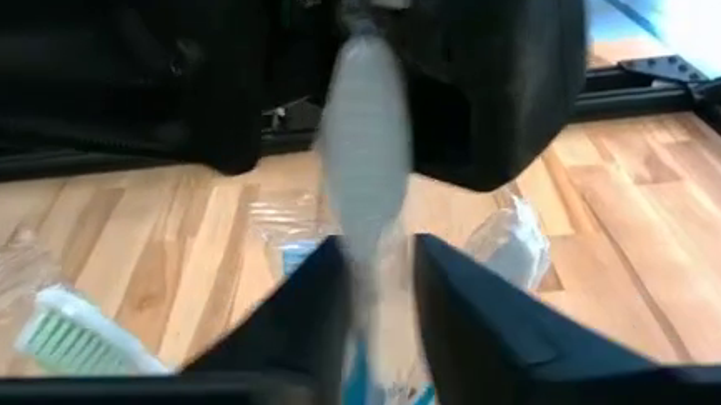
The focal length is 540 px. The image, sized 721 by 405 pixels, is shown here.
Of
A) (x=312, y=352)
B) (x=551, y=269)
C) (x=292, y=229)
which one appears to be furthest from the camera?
(x=292, y=229)

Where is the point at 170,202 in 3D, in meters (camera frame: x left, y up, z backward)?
(0.169, 0.000, -0.476)

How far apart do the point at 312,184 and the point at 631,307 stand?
0.261 m

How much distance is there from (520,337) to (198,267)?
0.371 meters

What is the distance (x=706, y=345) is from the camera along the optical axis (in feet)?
1.032

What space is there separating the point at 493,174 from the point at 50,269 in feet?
1.443

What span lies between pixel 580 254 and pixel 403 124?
32.9 cm

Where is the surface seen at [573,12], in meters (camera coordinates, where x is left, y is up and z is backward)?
(-0.029, 0.026, -0.074)

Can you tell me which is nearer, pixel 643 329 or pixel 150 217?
pixel 643 329

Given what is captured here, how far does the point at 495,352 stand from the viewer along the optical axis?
2.74 inches

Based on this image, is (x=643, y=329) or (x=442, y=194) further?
(x=442, y=194)

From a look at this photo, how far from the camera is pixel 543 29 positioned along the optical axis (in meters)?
0.070

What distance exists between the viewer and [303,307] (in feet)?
0.243

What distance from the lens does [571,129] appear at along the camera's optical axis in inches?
19.58

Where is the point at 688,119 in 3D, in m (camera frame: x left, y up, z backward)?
(-0.293, 0.075, -0.491)

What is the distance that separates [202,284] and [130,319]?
5.3 cm

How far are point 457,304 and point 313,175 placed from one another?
1.342 feet

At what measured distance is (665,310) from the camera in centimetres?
33.6

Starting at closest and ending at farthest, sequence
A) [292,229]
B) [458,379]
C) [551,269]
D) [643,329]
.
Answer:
[458,379], [643,329], [551,269], [292,229]

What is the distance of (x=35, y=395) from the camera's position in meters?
0.033

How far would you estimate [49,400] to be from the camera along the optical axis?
3.3cm

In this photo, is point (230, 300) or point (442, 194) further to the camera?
point (442, 194)

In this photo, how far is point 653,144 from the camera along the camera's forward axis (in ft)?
1.539
